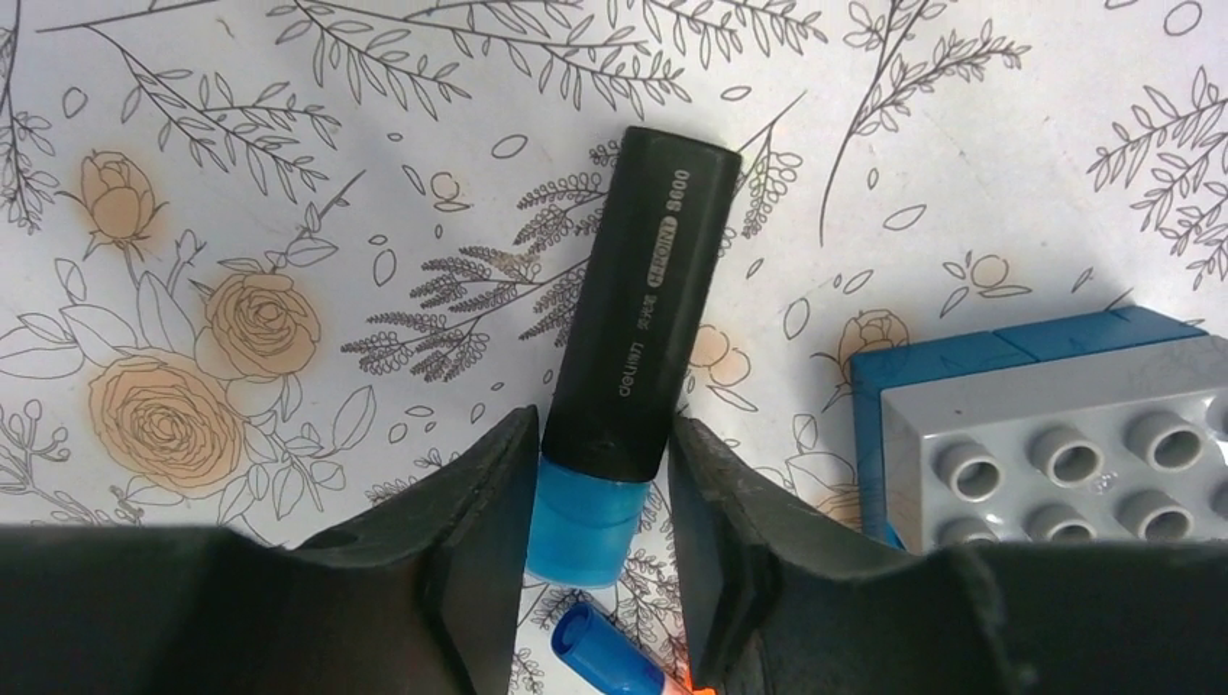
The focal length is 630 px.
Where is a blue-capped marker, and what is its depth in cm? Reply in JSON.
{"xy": [650, 268], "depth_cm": 12.3}
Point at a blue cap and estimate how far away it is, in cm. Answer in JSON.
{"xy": [585, 507], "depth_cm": 13.7}
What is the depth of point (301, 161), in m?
0.132
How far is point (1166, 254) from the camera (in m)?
0.133
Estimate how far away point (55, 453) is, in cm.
16.2
